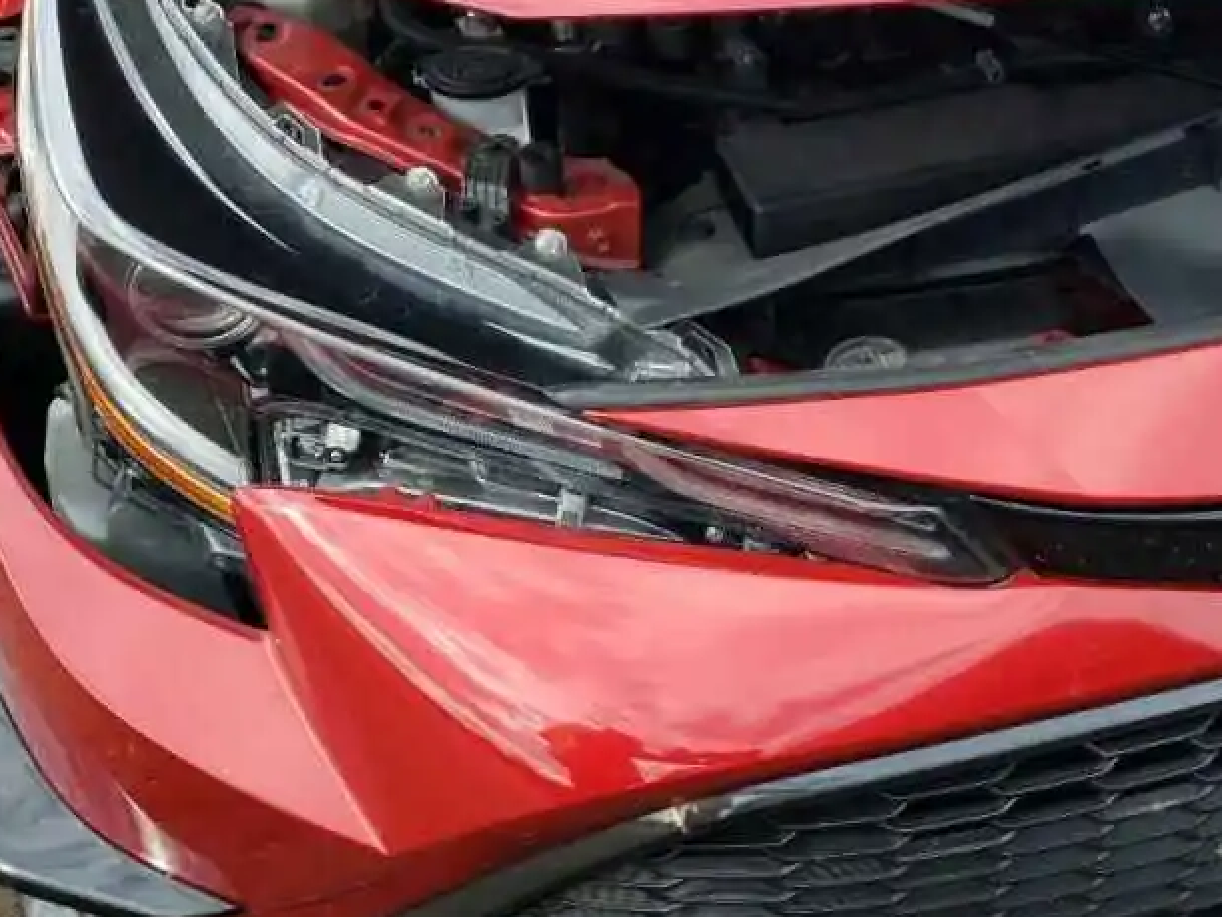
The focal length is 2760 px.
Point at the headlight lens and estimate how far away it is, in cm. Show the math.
Pixel: (380, 398)
Edge pixels: (34, 236), (1001, 574)
Size in the image = √((1001 − 34)² + (574 − 236)²) = 1024 px
Physical size ≈ 59.9 cm
Distance from the camera = focal length × physical size ÷ size in the image = 2760 × 59.9 ÷ 1024 = 161.4 cm
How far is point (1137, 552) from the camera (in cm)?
155.0
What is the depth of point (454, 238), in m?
1.646
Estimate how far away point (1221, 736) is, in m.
1.620
